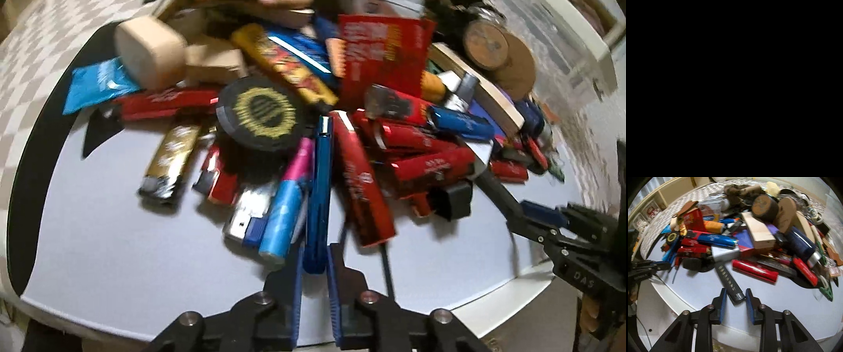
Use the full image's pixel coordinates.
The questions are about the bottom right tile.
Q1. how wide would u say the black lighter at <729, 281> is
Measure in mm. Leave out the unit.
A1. 20

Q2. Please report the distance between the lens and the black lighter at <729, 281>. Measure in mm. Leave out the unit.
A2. 122

